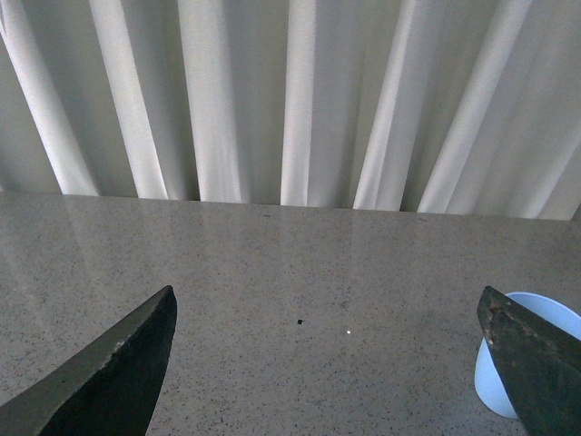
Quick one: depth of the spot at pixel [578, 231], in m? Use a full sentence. Along the camera's viewing axis, the spot at pixel [578, 231] is 0.630 metres out.
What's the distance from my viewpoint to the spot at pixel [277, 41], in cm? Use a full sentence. The spot at pixel [277, 41] appears at a camera distance of 54.1 centimetres.
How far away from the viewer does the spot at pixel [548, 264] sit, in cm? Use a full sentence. The z-distance from the camera to the spot at pixel [548, 264] is 54.6 centimetres.
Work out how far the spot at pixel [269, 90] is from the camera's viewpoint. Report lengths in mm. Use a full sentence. From where the picture was taken, the spot at pixel [269, 90] is about 585 millimetres away.
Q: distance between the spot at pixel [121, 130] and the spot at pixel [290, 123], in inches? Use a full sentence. The real-world distance between the spot at pixel [121, 130] and the spot at pixel [290, 123] is approximately 11.8 inches.
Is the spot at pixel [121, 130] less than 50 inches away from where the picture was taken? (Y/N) Y
